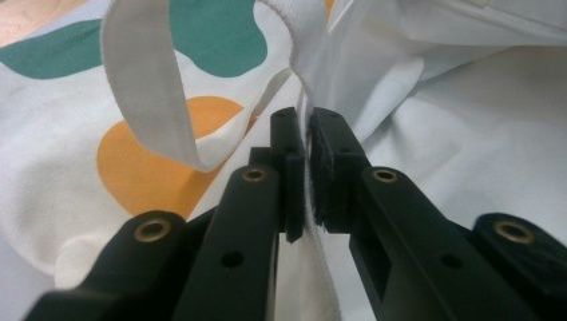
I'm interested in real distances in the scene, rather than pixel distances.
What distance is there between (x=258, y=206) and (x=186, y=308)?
2.7 centimetres

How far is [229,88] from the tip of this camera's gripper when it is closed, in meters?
0.105

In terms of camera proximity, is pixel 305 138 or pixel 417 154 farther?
pixel 417 154

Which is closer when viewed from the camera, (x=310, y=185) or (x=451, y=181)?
(x=310, y=185)

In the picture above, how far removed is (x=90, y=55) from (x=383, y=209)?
272mm

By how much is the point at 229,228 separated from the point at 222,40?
0.186 meters

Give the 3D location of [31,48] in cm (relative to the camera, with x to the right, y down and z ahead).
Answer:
(-20.9, -9.3, 23.8)

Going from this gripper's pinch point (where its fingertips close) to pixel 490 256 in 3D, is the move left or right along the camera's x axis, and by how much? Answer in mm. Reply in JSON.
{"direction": "right", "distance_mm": 37}

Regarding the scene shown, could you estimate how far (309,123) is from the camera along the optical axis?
108mm

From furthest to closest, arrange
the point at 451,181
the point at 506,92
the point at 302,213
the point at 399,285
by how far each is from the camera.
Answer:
the point at 506,92 > the point at 451,181 > the point at 302,213 > the point at 399,285

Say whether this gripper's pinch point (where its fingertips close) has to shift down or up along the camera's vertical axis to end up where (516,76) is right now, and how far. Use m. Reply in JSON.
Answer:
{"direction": "up", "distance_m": 0.058}

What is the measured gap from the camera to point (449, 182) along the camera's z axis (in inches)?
6.88

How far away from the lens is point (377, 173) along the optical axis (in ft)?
0.258

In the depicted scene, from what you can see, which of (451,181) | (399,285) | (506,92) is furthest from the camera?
(506,92)

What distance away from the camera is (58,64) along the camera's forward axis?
9.14 inches

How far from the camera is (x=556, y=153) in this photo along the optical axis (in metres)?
0.179

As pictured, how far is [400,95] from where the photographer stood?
0.190 m

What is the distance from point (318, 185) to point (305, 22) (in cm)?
5.3

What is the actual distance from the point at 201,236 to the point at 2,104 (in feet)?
0.760

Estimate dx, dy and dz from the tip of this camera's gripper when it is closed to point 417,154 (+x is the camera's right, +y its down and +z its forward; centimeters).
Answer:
(7.8, 0.1, 7.0)

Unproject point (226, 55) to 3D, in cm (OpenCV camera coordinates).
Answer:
(-4.1, -7.5, 20.7)

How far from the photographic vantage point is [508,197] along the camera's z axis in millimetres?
171

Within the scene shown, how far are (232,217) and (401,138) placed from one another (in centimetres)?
15.0

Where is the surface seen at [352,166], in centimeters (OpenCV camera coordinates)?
(1.9, 0.2, 8.2)

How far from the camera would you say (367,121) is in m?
0.179

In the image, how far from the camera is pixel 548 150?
7.12 inches
